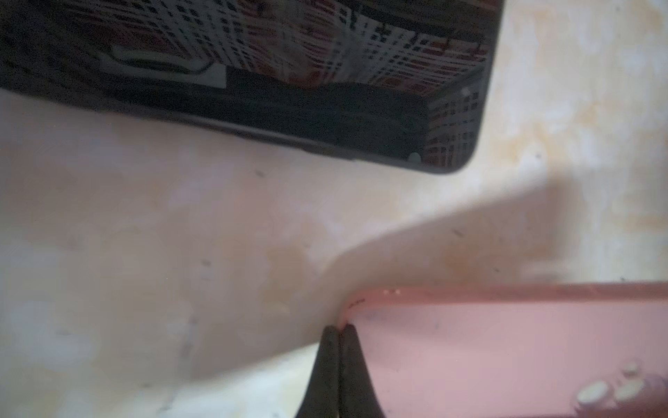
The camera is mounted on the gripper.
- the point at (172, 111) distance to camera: 67 millimetres.
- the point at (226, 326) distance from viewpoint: 88 millimetres.
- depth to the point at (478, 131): 91 millimetres.
